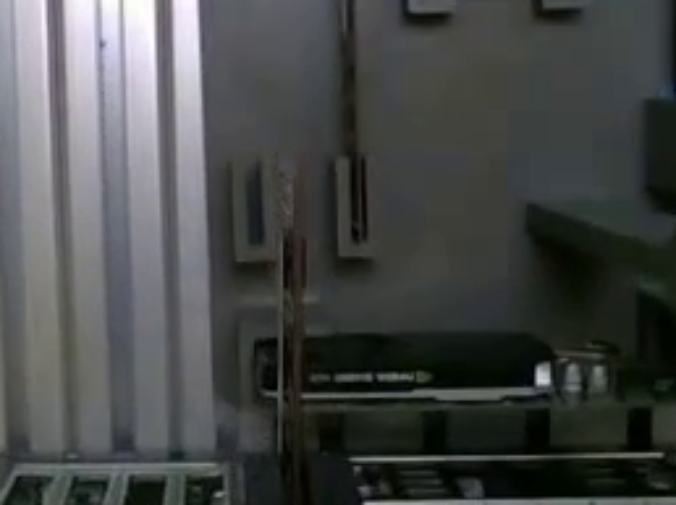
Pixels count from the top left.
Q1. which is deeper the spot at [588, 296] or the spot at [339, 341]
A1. The spot at [588, 296].

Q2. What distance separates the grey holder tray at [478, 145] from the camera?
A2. About 38.0cm.

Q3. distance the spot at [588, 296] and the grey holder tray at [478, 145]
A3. About 7.0cm.

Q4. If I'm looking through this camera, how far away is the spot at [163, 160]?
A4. About 37.5cm.

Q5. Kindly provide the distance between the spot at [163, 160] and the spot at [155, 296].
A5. About 5.1cm.

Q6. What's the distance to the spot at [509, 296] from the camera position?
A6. About 39.0cm.

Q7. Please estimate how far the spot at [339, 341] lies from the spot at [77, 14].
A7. About 15.0cm.

